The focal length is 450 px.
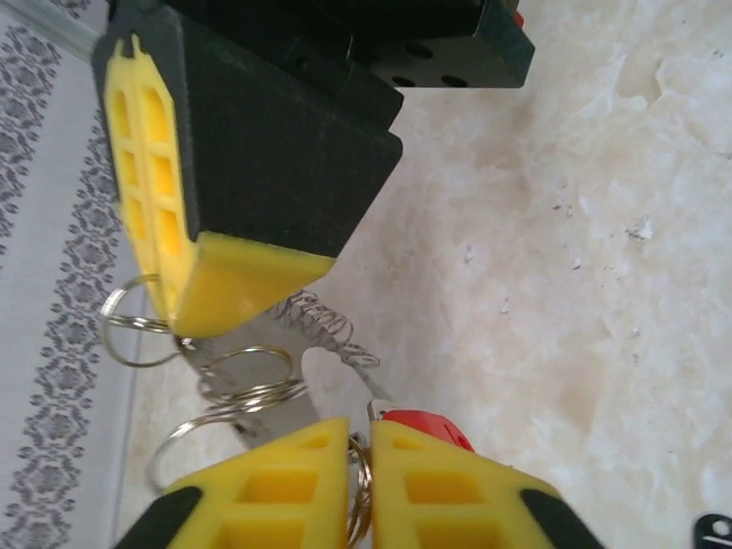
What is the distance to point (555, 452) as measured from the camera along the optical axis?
27.1 cm

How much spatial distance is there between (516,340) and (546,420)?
0.054 m

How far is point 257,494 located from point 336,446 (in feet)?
0.049

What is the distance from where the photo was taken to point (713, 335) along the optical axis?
24.0 centimetres

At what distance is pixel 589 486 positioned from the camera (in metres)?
0.256

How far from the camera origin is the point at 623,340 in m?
0.266

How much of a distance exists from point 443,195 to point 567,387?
0.180 m

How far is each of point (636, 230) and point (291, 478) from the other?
284 mm

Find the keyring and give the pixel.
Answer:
(257, 395)

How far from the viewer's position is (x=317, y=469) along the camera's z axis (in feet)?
0.231

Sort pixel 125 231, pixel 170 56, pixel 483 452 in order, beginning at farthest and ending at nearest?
pixel 125 231
pixel 483 452
pixel 170 56

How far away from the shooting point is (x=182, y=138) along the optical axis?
0.078 meters

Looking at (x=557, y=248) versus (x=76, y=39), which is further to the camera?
(x=76, y=39)

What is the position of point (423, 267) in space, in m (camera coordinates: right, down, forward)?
(0.054, -0.009, 0.369)

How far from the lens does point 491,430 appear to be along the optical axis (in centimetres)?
29.9

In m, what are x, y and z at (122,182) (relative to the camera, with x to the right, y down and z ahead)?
(-0.058, -0.024, 0.110)

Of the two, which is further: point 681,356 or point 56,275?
point 56,275

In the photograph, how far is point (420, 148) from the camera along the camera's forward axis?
0.409 metres
